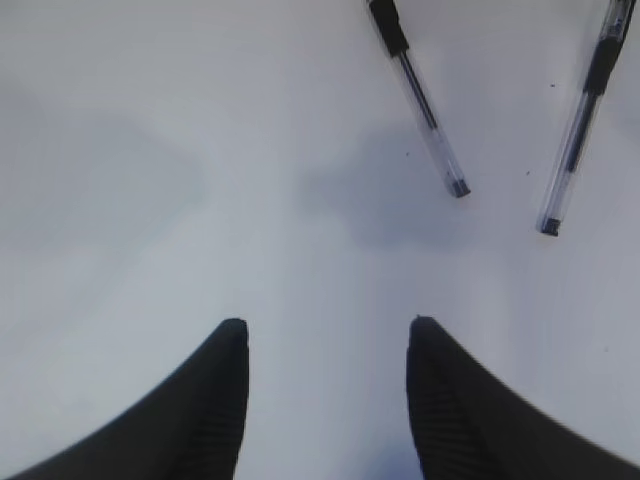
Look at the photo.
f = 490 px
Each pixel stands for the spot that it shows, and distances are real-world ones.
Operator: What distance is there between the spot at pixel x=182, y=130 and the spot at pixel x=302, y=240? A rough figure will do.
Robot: 84 millimeters
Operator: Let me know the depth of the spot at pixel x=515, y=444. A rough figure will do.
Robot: 70 millimeters
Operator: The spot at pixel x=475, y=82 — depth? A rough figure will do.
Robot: 274 millimeters
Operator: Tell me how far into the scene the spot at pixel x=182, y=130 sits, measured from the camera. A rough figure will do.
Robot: 255 millimeters
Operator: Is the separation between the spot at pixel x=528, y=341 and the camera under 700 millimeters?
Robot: Yes
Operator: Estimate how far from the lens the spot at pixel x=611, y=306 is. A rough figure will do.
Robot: 282 millimeters
